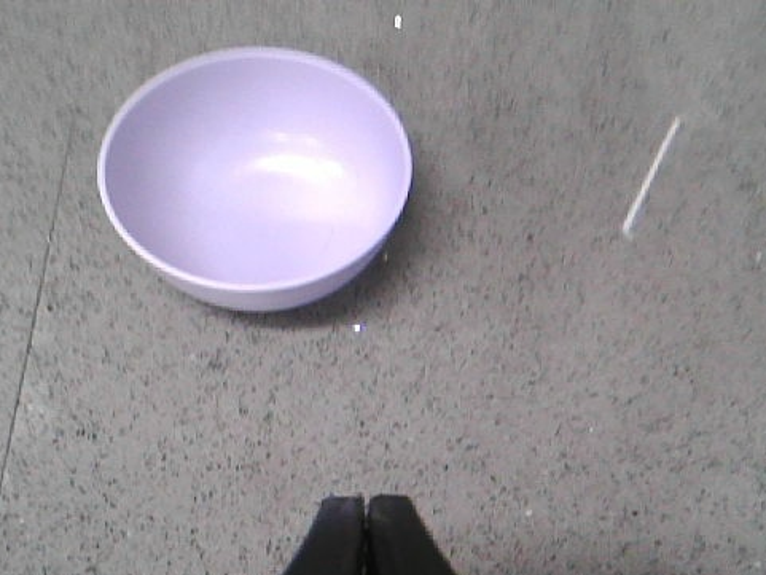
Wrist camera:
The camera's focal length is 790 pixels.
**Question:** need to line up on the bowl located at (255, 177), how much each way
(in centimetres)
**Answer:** 5 to the left, 1 up

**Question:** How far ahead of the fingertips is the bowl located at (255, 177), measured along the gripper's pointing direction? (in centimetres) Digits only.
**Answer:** 29

